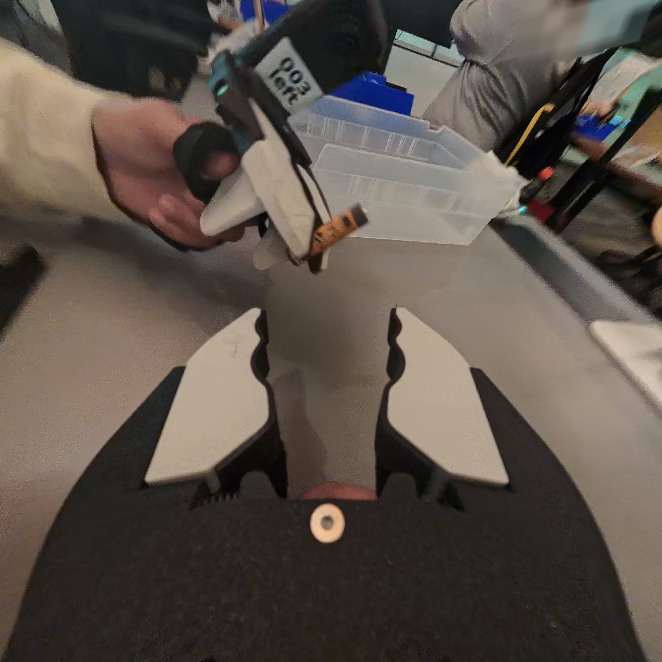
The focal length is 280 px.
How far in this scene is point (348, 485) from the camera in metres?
0.169

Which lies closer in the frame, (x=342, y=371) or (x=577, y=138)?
(x=342, y=371)

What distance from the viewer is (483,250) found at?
1.442 feet

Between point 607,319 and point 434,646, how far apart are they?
527 millimetres

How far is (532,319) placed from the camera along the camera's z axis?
346 millimetres

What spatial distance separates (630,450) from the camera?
248mm

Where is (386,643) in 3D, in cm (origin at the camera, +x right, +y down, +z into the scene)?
(0.7, 4.2, 3.7)

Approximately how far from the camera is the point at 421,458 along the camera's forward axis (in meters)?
0.064

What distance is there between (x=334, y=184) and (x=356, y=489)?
0.918 feet

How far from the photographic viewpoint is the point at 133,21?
2.151 feet

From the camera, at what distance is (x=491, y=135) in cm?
106.4

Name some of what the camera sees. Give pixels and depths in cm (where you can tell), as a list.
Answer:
- clear plastic bin (394, 179)
- battery (338, 226): 13.1 cm

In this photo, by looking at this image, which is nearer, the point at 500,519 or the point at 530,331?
the point at 500,519

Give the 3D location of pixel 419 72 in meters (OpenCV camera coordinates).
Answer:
(1.327, -3.871, 4.166)

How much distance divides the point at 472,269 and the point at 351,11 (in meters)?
0.315

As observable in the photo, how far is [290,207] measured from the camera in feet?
0.424

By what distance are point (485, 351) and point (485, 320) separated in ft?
0.173
